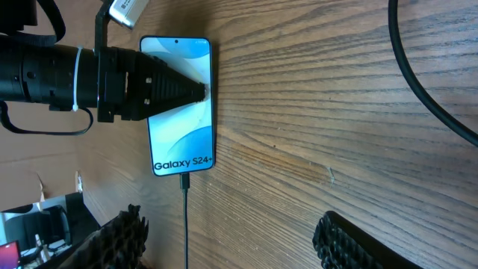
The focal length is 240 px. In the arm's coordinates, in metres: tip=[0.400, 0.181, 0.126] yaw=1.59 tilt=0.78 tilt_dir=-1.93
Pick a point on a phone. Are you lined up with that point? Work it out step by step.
Phone: at (180, 127)
Spot straight below the gripper: (352, 155)
Offset right in the image ~ -0.177 m
Offset up in the image ~ 0.009 m
Image right, in the arm's axes = (cos(yaw), sin(yaw)) = (cos(1.59), sin(1.59)) = (-0.019, 1.000)
Image up, in the arm's axes = (-sin(yaw), cos(yaw)) = (-1.000, -0.019)
Move = offset right * image right + offset up * image up = -0.177 * (-0.019, 1.000) + 0.009 * (-1.000, -0.019) = (-0.006, -0.177) m
New position = tip + move = (0.400, 0.181) + (-0.006, -0.177) = (0.394, 0.004) m
Length of the move = sqrt((-0.006)**2 + (-0.177)**2) = 0.177 m
Lined up (within 0.02 m)? 0.177 >= 0.02, so no
